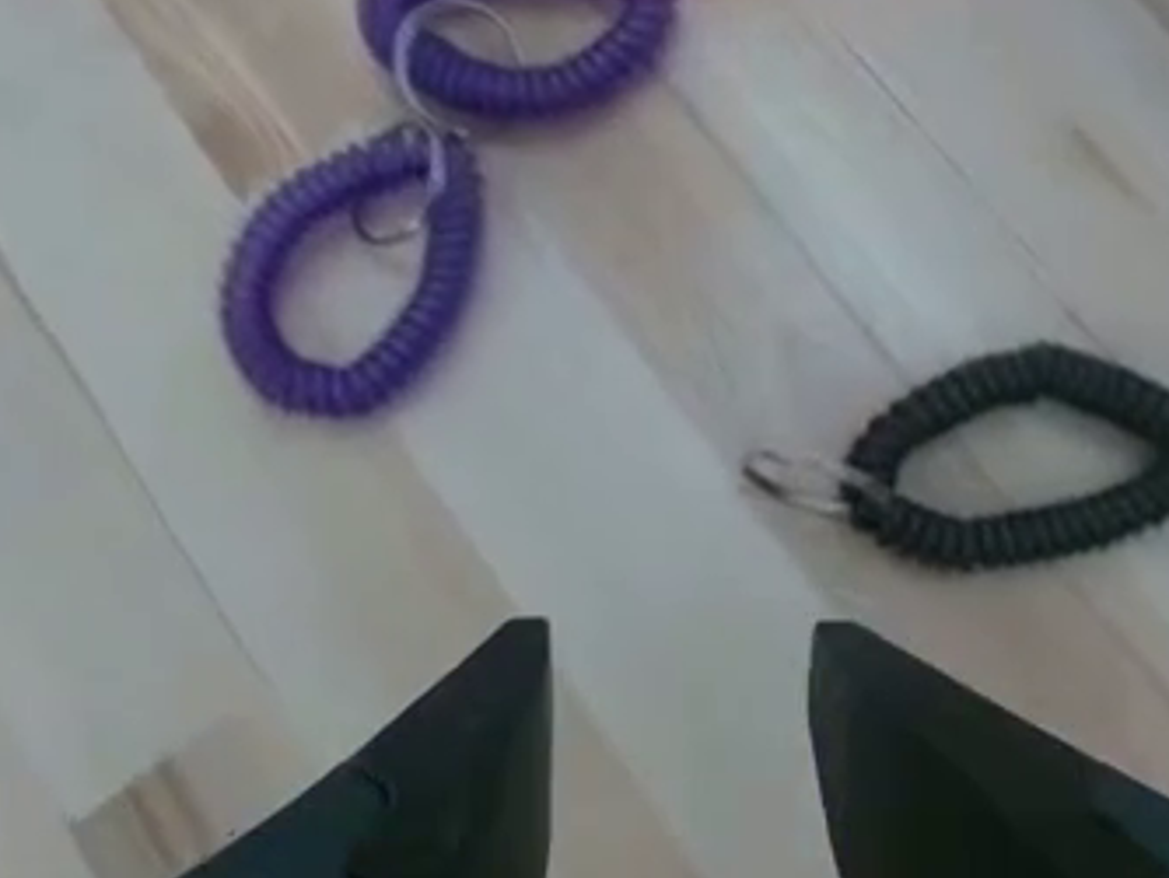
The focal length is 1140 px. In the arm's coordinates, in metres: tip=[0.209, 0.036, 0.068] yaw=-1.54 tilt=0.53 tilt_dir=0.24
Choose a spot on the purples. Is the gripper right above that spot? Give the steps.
Purples: pixel (369, 274)
Going straight down, the gripper lands at: (697, 655)
Error right in the image: about -0.059 m
Error up in the image: about 0.069 m
Image right, in the arm's axes = (cos(yaw), sin(yaw)) = (cos(-1.54), sin(-1.54)) = (0.031, -1.000)
Image up, in the arm's axes = (-sin(yaw), cos(yaw)) = (1.000, 0.031)
Move = error right * image right + error up * image up = -0.059 * (0.031, -1.000) + 0.069 * (1.000, 0.031) = (0.067, 0.061) m
New position = tip + move = (0.209, 0.036) + (0.067, 0.061) = (0.276, 0.097) m
Distance to move = sqrt(0.067^2 + 0.061^2) = 0.091 m
Lined up (within 0.02 m)? 0.091 >= 0.02, so no
